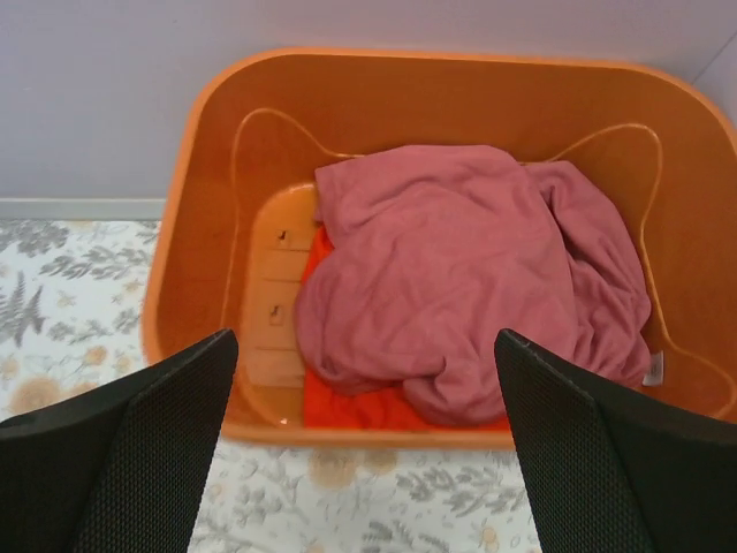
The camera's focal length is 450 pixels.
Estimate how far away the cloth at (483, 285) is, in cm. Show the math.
True size ≈ 28.9 cm
Edges: (303, 285), (645, 285)
Size in pixels = 645 − 303 = 342 px
Distance from the camera = focal length × true size ÷ size in pixels = 450 × 28.9 ÷ 342 = 38.0 cm
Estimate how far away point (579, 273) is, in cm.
38.5
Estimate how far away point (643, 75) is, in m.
0.340
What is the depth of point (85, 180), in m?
0.466
